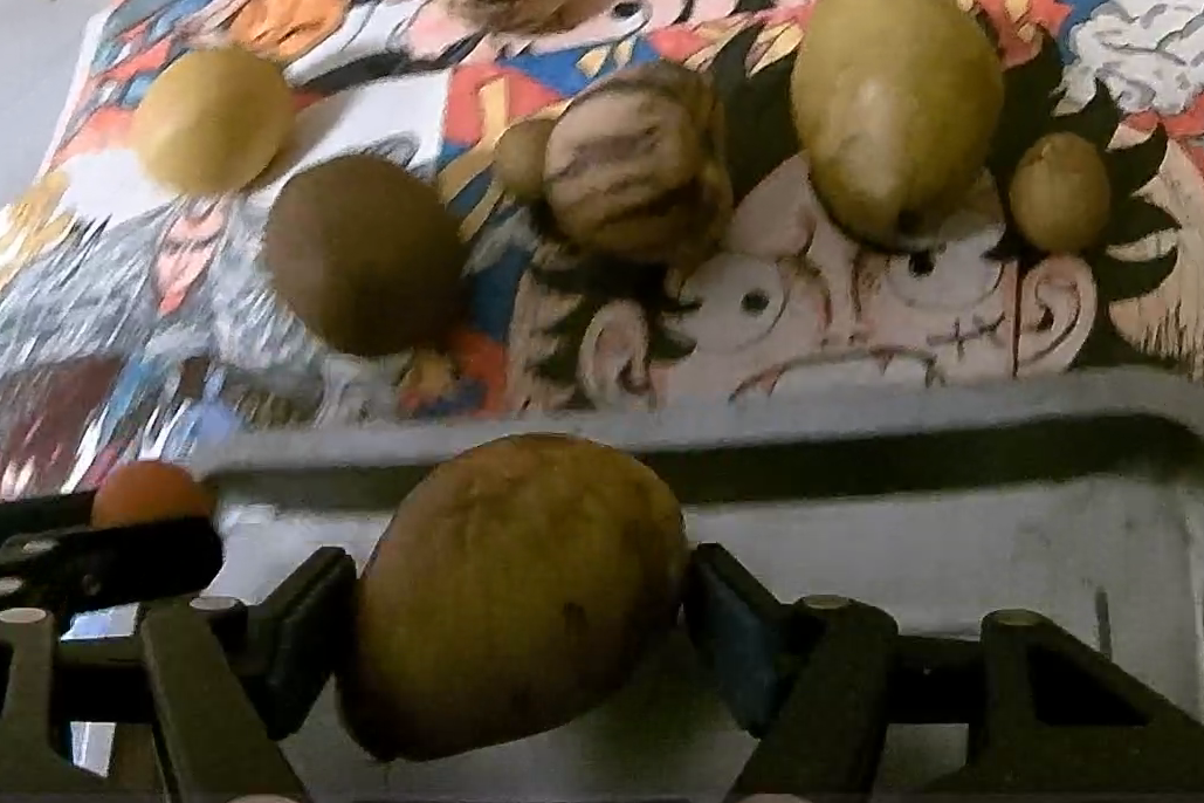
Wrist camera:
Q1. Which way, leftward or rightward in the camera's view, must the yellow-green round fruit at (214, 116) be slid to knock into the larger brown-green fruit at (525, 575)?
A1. rightward

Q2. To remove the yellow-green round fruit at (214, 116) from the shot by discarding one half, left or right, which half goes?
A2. left

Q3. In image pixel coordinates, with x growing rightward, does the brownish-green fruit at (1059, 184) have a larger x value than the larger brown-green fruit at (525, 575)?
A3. yes

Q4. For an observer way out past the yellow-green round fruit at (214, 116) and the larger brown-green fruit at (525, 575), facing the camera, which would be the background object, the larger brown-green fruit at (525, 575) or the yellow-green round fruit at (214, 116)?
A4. the larger brown-green fruit

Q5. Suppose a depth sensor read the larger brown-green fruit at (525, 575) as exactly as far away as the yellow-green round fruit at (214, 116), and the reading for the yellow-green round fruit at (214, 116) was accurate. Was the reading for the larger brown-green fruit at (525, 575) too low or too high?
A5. too high

